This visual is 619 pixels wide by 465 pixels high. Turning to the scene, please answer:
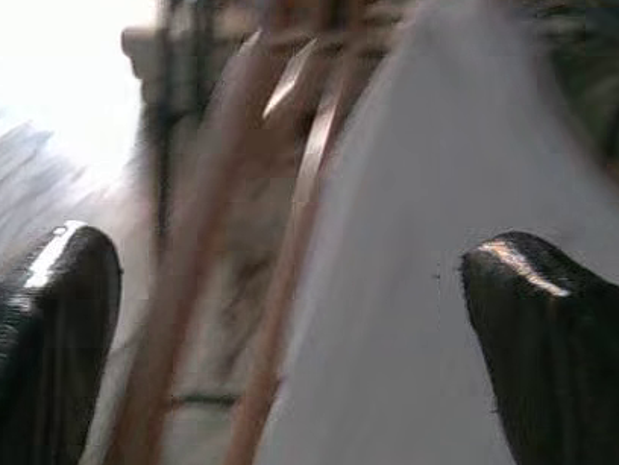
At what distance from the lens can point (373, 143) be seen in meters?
0.301

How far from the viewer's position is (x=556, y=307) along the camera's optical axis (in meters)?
0.079

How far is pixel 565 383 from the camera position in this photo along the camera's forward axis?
0.077 m

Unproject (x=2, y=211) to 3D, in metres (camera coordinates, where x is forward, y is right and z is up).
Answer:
(1.133, -0.591, 0.039)

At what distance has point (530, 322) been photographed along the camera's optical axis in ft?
0.277

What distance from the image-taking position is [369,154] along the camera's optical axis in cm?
30.5

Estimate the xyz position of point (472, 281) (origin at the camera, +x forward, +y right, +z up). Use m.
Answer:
(0.101, 0.026, -0.008)

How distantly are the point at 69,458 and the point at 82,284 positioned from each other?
0.073ft

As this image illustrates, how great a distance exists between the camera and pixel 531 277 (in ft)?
0.279

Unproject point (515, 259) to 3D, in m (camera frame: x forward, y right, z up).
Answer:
(0.091, 0.029, -0.004)

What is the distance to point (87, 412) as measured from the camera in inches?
3.26

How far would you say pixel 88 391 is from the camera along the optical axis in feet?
0.276

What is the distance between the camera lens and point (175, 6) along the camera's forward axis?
72.0 cm
